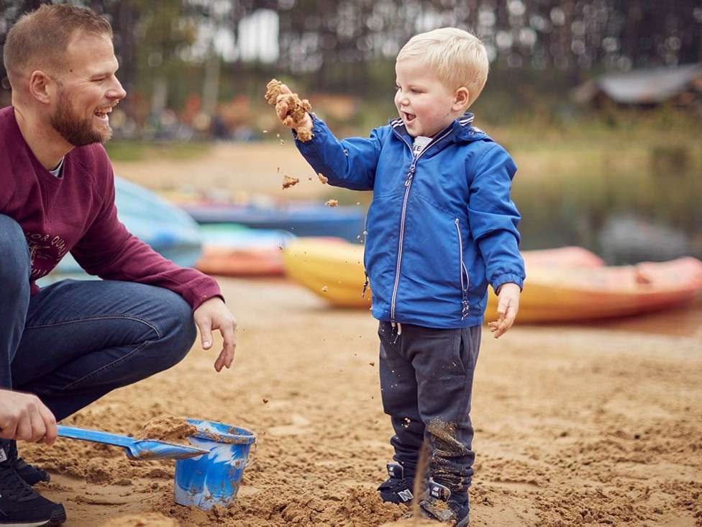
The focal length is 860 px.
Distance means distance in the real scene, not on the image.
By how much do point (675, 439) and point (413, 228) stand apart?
1.64 m

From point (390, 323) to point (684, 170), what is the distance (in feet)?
78.3

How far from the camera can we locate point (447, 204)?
2360 mm

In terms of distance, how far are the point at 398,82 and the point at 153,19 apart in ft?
86.9

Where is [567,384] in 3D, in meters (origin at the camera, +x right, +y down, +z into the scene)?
(1.16, 0.64, 4.59)

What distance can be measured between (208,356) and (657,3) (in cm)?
2744

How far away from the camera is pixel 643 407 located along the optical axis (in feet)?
13.1

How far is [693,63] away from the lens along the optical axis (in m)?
27.2

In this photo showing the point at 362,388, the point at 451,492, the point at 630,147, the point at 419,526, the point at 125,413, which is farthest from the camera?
the point at 630,147

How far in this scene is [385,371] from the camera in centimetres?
247

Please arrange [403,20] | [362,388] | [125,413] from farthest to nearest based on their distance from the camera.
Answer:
[403,20], [362,388], [125,413]

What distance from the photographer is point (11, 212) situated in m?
2.04

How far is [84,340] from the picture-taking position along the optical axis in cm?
220

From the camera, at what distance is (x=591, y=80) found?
3051 centimetres

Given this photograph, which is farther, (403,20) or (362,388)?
(403,20)

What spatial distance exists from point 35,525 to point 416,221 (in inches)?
47.9

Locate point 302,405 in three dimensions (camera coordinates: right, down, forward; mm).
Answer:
(-212, 622, 3773)

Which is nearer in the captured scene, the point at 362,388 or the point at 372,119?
the point at 362,388

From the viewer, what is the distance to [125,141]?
66.0ft

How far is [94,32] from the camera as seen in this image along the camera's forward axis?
6.88 feet

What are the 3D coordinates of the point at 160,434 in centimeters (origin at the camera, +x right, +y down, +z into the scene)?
(-47, 42, 212)

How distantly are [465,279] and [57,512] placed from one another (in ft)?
3.85

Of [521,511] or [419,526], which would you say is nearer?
[419,526]
